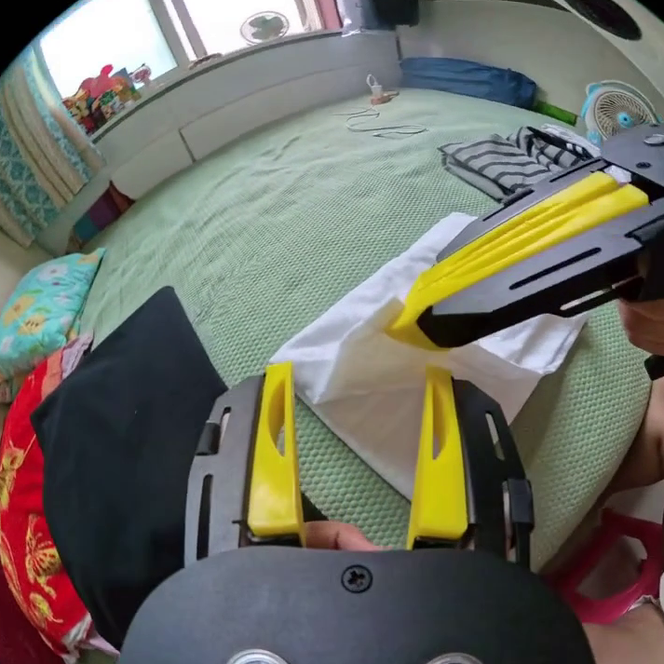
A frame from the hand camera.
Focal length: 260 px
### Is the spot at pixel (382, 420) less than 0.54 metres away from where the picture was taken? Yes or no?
Yes

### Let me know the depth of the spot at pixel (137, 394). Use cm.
Approx. 25.4 centimetres

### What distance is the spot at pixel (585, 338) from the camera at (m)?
Approx. 0.237 metres

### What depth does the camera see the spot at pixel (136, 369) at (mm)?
Approx. 282 millimetres

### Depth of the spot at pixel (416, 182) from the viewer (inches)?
Approx. 19.0 inches

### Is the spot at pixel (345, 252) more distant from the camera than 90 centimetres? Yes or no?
No

